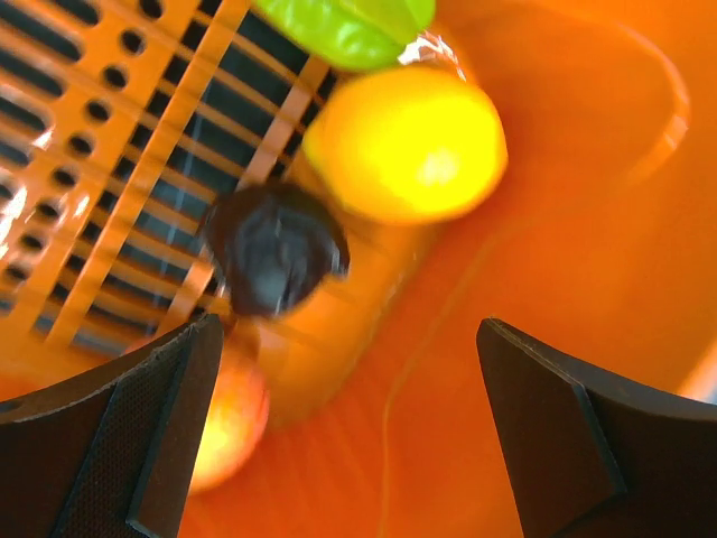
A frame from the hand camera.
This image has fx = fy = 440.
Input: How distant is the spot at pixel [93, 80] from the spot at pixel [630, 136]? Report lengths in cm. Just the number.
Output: 21.2
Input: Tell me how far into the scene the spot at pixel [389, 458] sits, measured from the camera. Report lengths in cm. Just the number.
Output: 20.4
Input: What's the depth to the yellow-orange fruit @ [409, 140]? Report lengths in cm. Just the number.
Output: 16.3
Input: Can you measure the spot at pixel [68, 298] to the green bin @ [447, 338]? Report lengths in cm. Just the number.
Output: Not in view.
